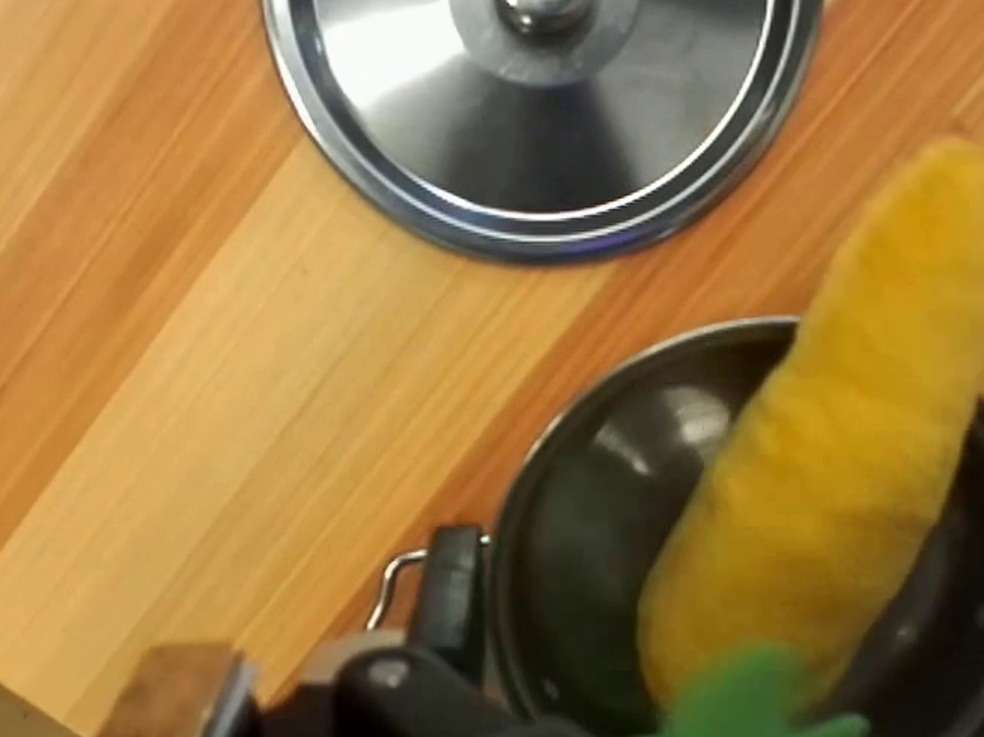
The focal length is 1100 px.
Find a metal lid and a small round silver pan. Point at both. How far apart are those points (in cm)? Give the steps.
Metal lid: at (405, 66), depth ≈ 19.1 cm
Small round silver pan: at (584, 530), depth ≈ 20.4 cm
Gap in the image plane ≈ 8.7 cm
Depth gap = 20.4 - 19.1 = 1.3 cm
Distance = sqrt(gap in the image plane^2 + depth gap^2) = sqrt(8.7^2 + 1.3^2) = 8.8 cm
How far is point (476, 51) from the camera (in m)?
0.191
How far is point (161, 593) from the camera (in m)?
0.214
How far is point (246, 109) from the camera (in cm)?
19.4
